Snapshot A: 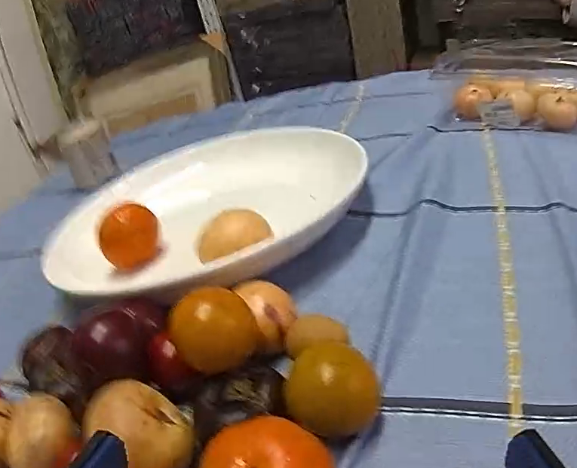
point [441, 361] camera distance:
8 in
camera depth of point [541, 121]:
16 in
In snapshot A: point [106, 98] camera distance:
61 in
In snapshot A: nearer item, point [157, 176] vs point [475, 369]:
Point [475, 369]
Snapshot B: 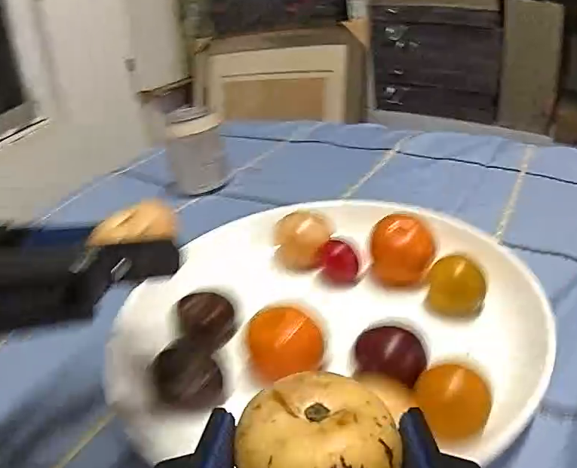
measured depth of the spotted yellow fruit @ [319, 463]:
4 in
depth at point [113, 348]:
10 in
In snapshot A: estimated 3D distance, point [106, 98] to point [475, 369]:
65 in
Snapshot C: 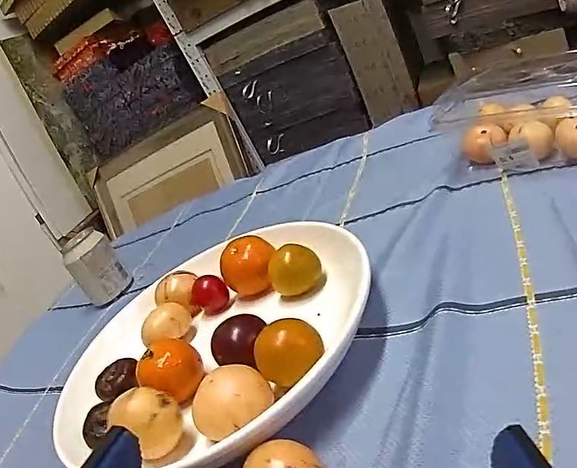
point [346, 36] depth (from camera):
51 in
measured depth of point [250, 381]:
9 in
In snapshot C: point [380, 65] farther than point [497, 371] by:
43 in
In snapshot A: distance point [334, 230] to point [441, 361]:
6 in
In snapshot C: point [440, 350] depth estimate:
9 in
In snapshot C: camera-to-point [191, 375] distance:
11 in
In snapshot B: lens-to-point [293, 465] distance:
4 in
